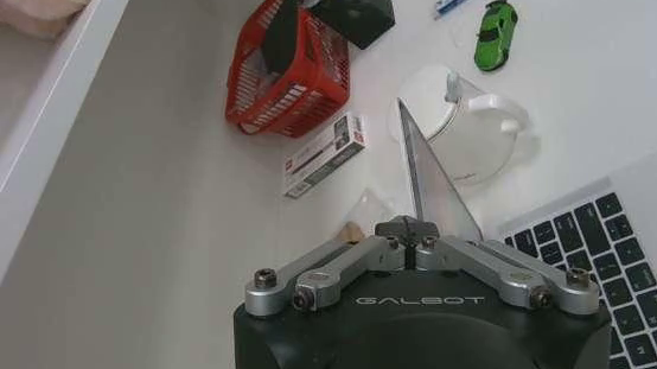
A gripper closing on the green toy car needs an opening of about 3.5 centimeters.
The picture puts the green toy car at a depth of 51.2 centimeters.
